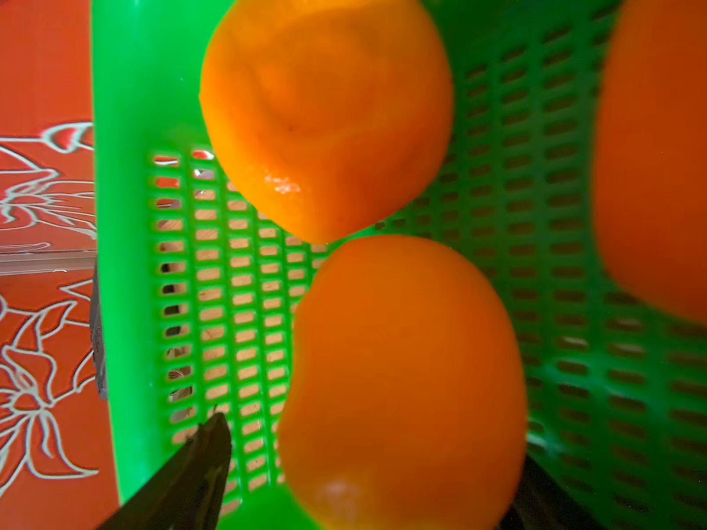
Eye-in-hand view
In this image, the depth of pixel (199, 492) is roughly 0.08 m.
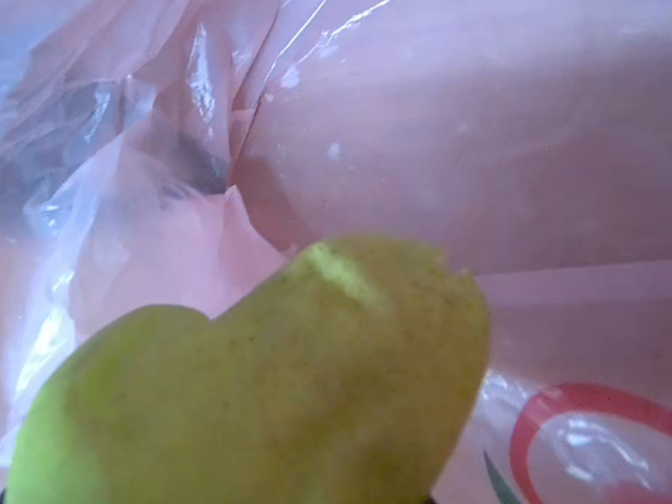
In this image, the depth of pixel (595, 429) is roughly 0.16 m.
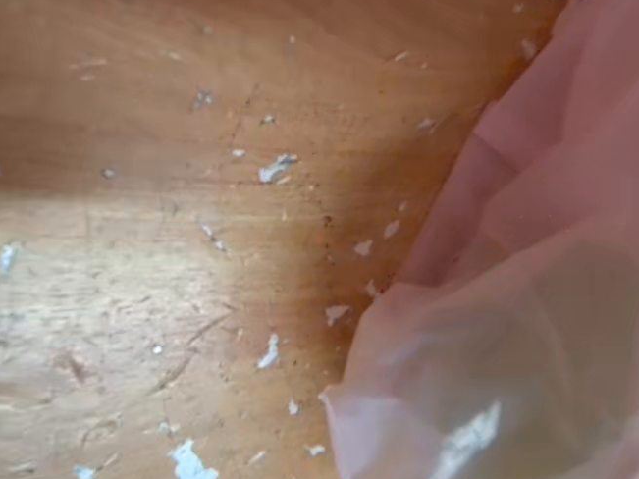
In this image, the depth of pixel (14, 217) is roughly 0.12 m.
